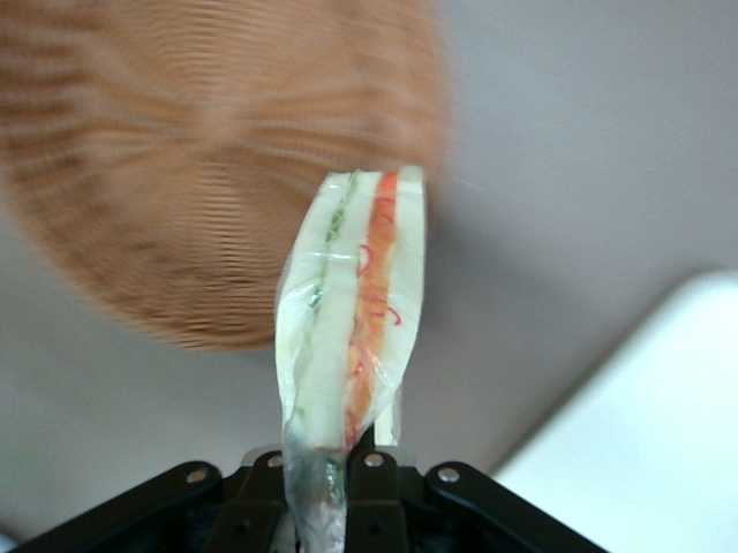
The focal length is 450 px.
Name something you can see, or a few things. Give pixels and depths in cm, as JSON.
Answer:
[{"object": "sandwich", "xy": [353, 318], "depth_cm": 13.7}]

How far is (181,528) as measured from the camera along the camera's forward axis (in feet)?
0.336

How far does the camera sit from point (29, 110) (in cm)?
29.4

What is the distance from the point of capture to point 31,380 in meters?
0.410

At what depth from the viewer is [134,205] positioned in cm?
32.2

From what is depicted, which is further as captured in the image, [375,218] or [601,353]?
[601,353]

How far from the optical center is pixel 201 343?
0.990 feet

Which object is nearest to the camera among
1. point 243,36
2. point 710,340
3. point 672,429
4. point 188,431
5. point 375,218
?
point 375,218

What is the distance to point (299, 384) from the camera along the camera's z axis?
0.127m

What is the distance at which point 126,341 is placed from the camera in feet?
1.249

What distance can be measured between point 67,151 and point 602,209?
1.209 ft

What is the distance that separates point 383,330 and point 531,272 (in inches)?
8.16

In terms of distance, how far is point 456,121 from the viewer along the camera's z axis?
0.289 meters

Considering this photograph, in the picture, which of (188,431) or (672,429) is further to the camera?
(188,431)

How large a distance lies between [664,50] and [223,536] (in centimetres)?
32.4

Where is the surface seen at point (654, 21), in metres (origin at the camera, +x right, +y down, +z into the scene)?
(0.163, -0.151, 0.258)

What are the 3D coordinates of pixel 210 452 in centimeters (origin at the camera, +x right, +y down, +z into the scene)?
(-14.7, 15.5, 40.5)

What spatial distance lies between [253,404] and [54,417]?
0.665 ft
